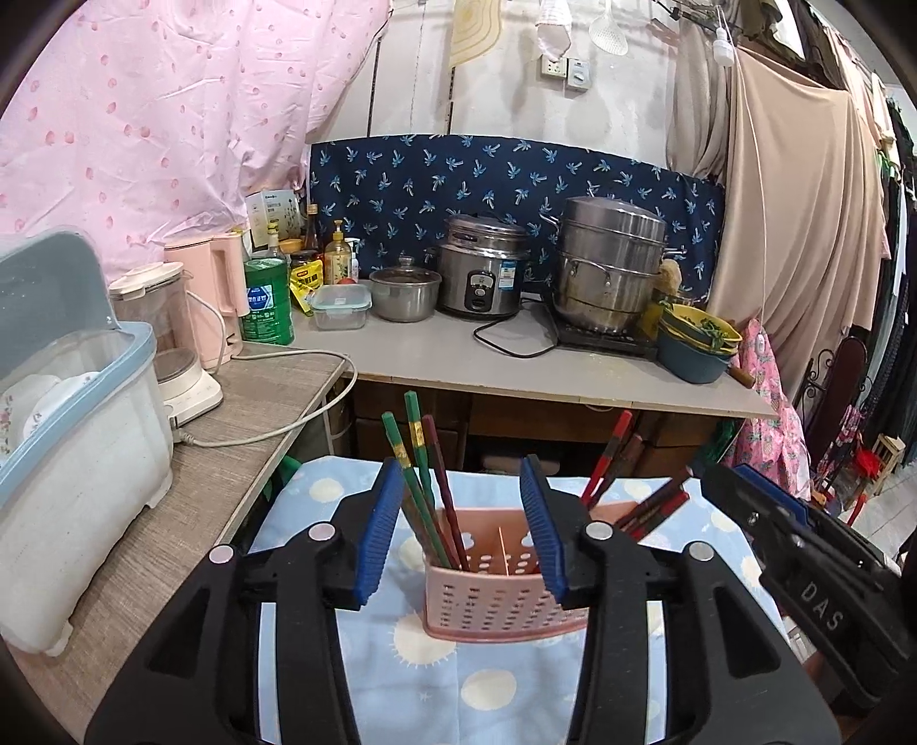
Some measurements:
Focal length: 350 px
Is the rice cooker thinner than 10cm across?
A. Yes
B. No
B
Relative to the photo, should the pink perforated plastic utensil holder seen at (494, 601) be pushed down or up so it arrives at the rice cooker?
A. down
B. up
B
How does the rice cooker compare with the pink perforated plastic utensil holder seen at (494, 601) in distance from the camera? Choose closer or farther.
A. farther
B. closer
A
